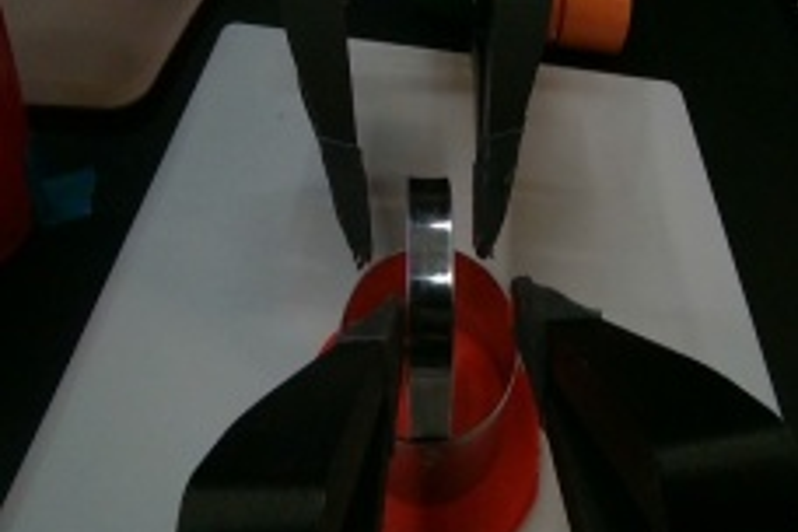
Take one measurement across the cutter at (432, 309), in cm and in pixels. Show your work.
Actual size ≈ 1.1 cm
Edges: (407, 309), (453, 309)
Apparent size = 453 - 407 = 46 px
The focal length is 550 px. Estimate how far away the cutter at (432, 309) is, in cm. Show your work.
Depth = focal length × actual size / apparent size = 550 × 1.1 / 46 = 13.2 cm
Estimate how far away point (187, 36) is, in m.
0.320
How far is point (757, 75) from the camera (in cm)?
35.0
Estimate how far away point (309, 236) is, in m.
0.248
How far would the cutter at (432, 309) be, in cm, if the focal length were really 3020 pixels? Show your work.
Depth = focal length × actual size / apparent size = 3020 × 1.1 / 46 = 72.2 cm
